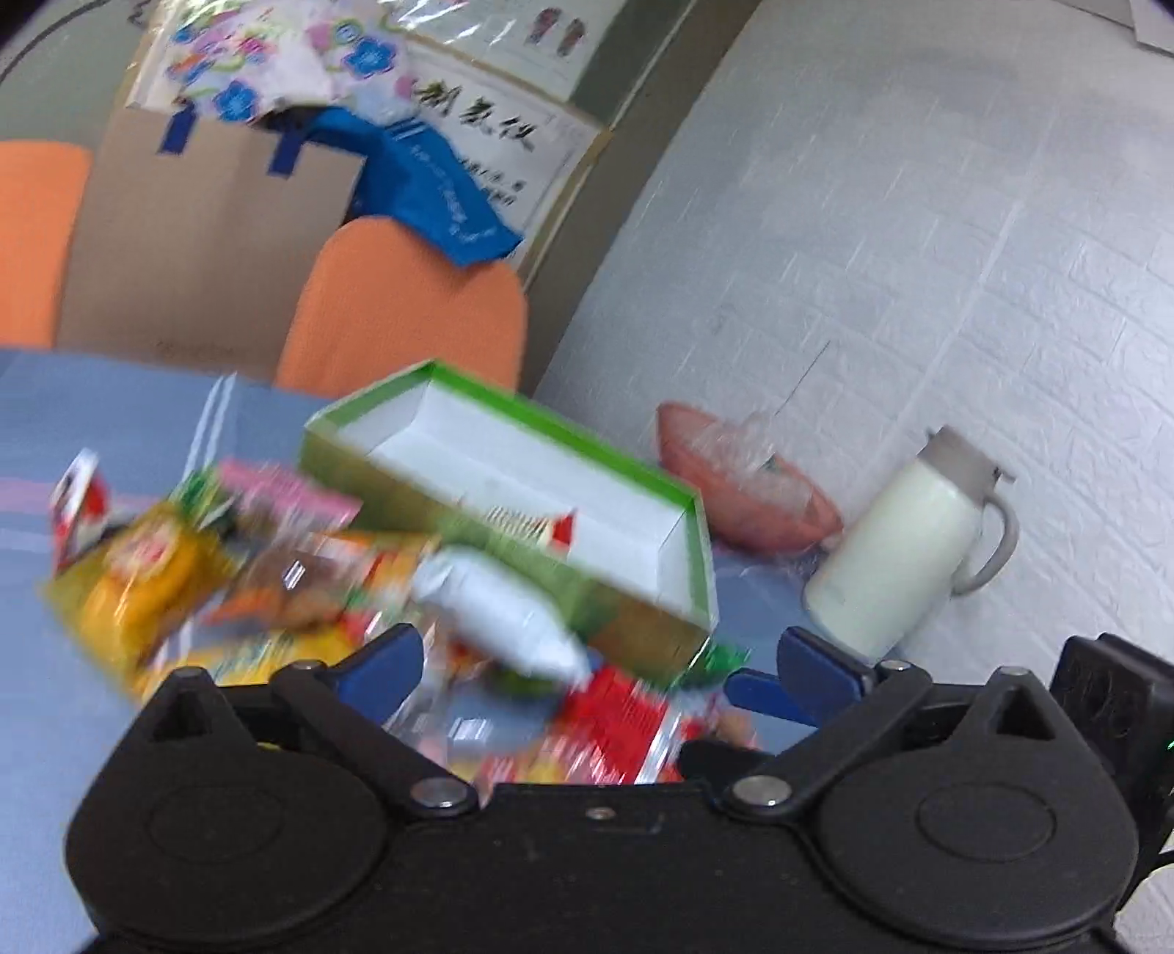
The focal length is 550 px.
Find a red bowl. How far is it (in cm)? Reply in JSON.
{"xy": [739, 518], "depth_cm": 53.2}
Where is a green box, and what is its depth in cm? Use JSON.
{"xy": [434, 448], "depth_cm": 47.1}
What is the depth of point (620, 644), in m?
0.323
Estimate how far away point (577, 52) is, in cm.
77.7
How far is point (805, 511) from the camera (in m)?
0.571
